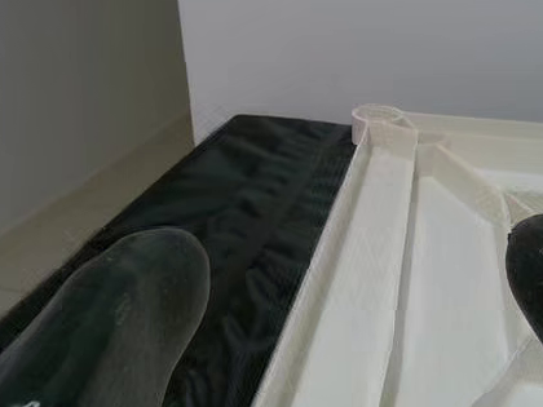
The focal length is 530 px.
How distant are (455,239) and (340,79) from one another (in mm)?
292

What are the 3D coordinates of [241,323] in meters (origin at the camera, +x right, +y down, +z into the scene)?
(-0.017, 0.068, 0.302)

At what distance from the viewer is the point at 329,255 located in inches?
13.84

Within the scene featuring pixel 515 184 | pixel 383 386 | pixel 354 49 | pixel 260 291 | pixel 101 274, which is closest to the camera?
pixel 101 274

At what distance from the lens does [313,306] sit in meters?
0.302

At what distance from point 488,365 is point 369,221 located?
161mm

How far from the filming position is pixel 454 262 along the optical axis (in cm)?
34.4

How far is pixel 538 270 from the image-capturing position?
0.287 ft

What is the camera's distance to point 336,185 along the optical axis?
0.470 metres

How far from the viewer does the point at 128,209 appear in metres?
0.455

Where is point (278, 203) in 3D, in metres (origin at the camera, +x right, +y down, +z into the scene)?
(0.006, 0.000, 0.446)

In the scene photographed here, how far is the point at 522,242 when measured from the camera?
0.093 m

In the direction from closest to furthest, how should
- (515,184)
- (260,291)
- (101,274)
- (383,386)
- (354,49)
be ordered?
(101,274) < (383,386) < (260,291) < (515,184) < (354,49)

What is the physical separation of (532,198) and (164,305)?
41.8 cm

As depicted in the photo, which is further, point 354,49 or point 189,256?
point 354,49

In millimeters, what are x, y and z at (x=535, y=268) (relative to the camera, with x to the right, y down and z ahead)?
(46, 11, 88)

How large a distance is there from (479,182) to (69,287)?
0.399m

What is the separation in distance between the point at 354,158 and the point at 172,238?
396 mm

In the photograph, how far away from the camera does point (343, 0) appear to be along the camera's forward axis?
56.6 cm

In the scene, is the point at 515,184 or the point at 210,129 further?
the point at 210,129

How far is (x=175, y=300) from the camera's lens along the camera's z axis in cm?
8.9

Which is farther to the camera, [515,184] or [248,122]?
[248,122]

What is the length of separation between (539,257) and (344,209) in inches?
12.67
